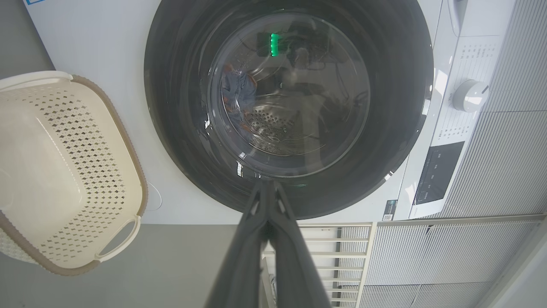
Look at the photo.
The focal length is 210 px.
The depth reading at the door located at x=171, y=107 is 14.6in.
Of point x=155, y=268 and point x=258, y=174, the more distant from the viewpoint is point x=155, y=268.
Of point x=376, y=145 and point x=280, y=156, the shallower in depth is point x=376, y=145.
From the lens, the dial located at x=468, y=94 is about 14.0in away.
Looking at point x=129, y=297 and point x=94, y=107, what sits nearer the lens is point x=94, y=107.
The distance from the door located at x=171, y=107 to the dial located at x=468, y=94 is 20.7in.
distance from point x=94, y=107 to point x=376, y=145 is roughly 20.9in
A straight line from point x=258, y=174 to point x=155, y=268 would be 20.5in long.
